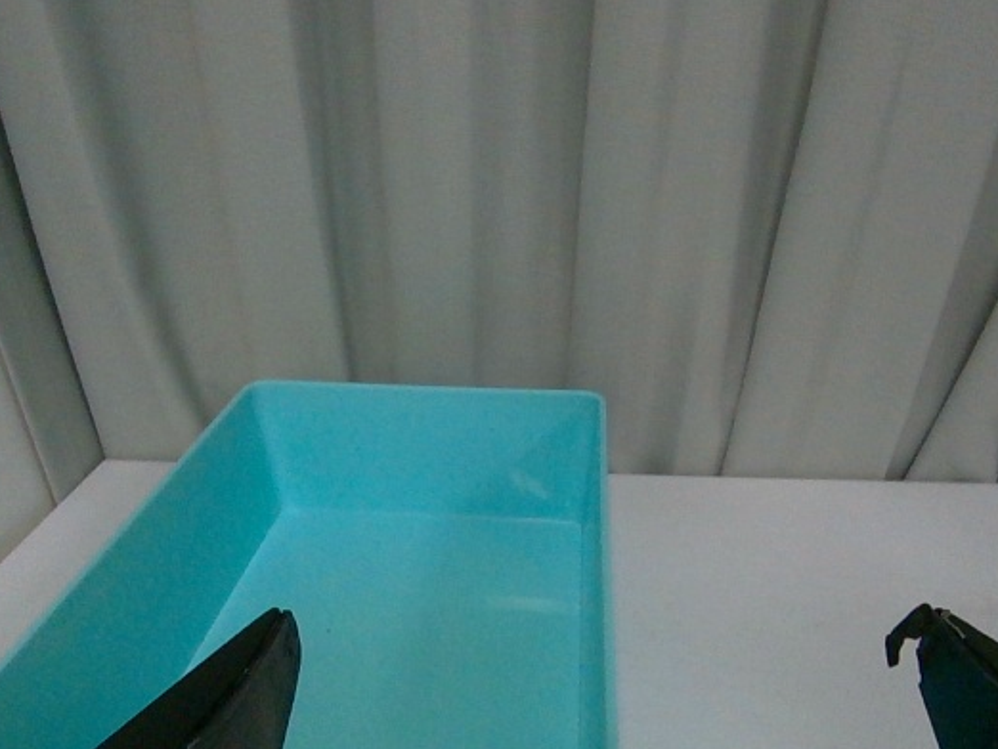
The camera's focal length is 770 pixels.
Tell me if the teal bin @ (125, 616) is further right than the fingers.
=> No.
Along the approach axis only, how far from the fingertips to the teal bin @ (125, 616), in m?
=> Estimated 0.203 m.
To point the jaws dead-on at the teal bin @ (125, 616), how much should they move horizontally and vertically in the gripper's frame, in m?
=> It's 0.203 m left and 0.183 m down in the gripper's frame.
